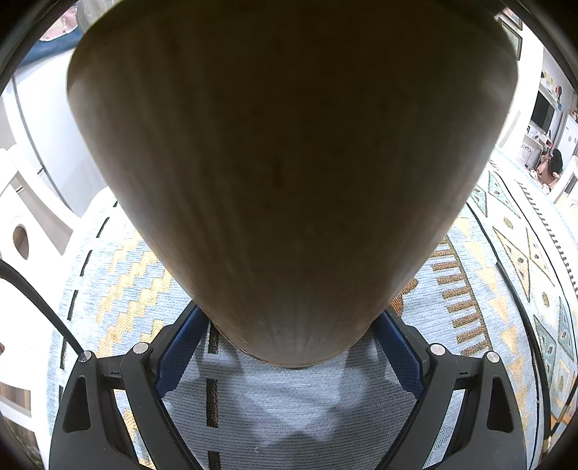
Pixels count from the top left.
In this image, the depth of the wooden utensil holder near [285, 162] is roughly 33 mm.
distance from point [233, 270] to the wooden utensil holder near [285, 162] is roughly 29 mm
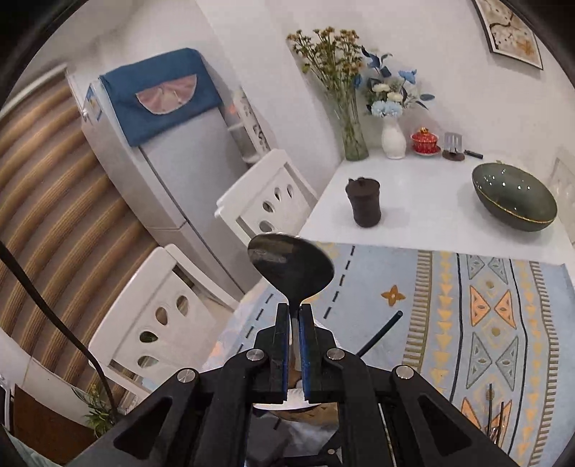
In this image, the depth of the dark metal spoon near [291, 266] is roughly 115 mm.
distance from point [235, 129] to the dark lidded cup near [363, 203] is roughly 785 mm
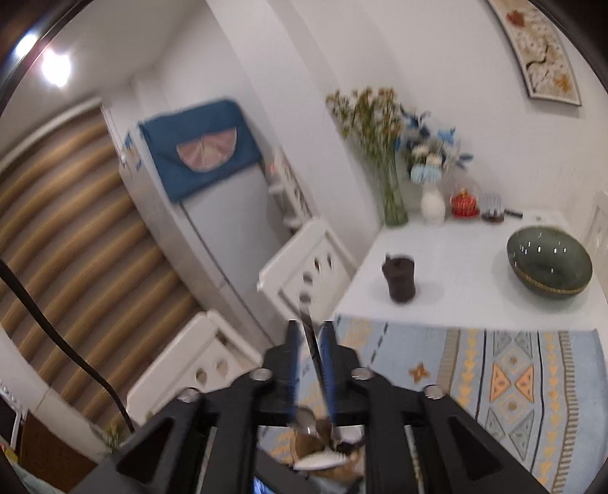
In this image, the depth of point [351, 415] is roughly 64 mm.
distance from point [130, 203] to point [157, 345] is roughly 931 mm
